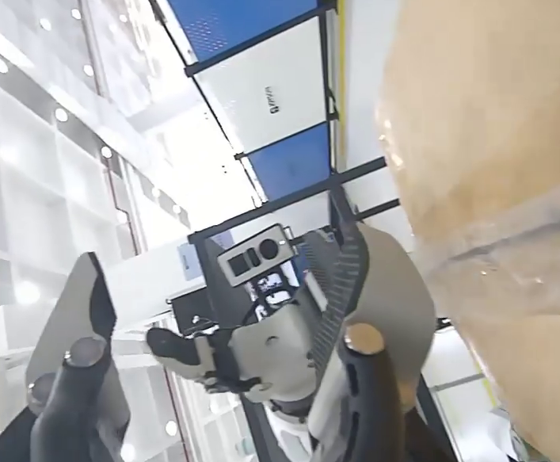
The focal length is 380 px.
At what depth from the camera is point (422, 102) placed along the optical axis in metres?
0.189

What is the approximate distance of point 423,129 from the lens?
19.5cm

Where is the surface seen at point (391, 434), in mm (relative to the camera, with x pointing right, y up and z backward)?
(19, -37, -70)

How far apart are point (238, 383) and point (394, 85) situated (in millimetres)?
210

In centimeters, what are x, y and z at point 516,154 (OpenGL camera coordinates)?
(7.0, 2.2, -12.1)

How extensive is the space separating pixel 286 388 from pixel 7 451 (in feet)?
0.702

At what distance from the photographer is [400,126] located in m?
0.233

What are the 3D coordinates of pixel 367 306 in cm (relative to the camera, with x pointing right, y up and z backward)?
(1.9, -1.8, -9.0)

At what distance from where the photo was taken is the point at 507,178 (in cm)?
12.9

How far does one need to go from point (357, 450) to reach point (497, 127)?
109mm

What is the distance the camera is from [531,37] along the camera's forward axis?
0.100 m

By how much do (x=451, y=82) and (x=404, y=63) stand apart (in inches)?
2.32

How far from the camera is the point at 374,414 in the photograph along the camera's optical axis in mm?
72

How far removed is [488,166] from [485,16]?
0.048m

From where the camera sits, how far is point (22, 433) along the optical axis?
69 millimetres

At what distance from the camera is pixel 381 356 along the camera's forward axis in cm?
8.1

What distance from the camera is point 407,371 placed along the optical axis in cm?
8.5

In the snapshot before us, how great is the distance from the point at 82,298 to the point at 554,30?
0.433ft
